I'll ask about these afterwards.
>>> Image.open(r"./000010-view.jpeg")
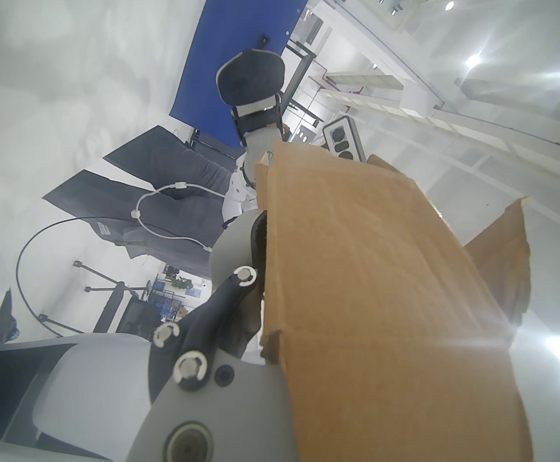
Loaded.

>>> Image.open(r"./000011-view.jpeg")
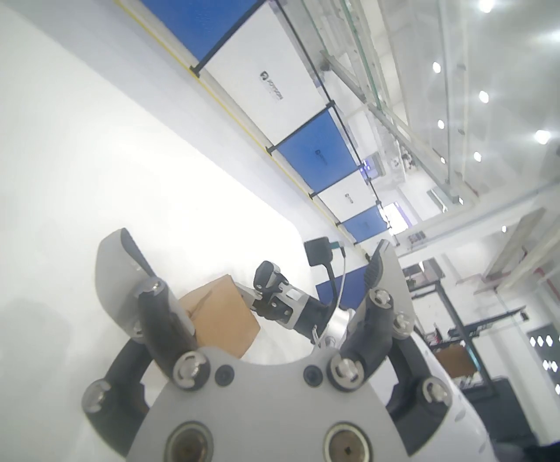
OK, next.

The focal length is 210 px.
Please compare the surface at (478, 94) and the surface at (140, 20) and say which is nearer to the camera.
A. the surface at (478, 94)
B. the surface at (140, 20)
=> B. the surface at (140, 20)
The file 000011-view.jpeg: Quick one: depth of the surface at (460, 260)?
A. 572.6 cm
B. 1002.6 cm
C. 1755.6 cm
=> A. 572.6 cm
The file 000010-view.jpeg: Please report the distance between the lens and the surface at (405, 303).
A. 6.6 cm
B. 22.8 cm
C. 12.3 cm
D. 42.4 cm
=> A. 6.6 cm
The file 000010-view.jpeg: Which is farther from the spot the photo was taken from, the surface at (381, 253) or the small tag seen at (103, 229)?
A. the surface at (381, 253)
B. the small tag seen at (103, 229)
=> B. the small tag seen at (103, 229)
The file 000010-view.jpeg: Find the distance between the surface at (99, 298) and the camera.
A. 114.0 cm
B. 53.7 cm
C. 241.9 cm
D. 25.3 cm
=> C. 241.9 cm
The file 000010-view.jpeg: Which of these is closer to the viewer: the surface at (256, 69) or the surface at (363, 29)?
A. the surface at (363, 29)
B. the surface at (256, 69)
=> B. the surface at (256, 69)
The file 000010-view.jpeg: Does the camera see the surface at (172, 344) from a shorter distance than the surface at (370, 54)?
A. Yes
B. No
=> A. Yes
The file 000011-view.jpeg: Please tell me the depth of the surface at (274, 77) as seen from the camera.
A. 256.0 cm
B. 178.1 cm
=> A. 256.0 cm
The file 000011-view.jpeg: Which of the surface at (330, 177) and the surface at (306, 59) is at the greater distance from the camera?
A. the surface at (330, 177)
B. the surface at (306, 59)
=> A. the surface at (330, 177)
